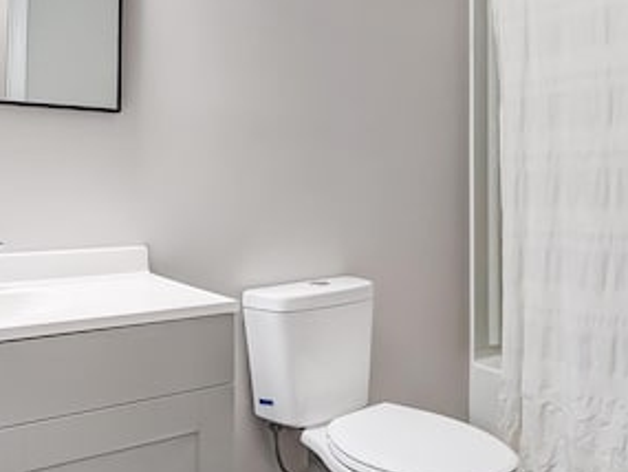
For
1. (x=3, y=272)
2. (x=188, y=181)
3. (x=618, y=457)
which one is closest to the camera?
(x=3, y=272)

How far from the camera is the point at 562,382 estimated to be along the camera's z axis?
83.7 inches

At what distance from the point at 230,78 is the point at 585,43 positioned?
44.4 inches

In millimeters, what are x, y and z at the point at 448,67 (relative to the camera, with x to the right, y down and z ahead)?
(482, -613, 2263)

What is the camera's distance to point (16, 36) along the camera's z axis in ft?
4.64

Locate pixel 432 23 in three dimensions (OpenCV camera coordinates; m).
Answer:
(0.42, -0.76, 2.20)

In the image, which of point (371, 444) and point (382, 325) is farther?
point (382, 325)

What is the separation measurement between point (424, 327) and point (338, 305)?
570 mm

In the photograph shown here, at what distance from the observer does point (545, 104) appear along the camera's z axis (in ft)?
6.93

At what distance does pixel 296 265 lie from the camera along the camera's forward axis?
193cm

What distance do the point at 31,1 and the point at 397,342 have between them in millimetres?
1519

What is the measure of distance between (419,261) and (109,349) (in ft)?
4.38

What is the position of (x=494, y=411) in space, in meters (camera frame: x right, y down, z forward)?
(0.64, 0.61, 2.35)

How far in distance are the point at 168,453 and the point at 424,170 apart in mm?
1359

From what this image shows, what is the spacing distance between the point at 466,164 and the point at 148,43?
1.27 meters

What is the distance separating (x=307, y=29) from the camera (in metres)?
1.89

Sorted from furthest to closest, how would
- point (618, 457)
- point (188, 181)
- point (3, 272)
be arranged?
point (618, 457) > point (188, 181) > point (3, 272)

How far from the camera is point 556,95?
81.8 inches

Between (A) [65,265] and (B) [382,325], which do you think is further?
(B) [382,325]

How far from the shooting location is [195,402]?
125 cm

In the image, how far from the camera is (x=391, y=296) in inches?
85.8

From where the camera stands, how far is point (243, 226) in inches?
71.2

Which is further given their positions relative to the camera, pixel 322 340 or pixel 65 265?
pixel 322 340
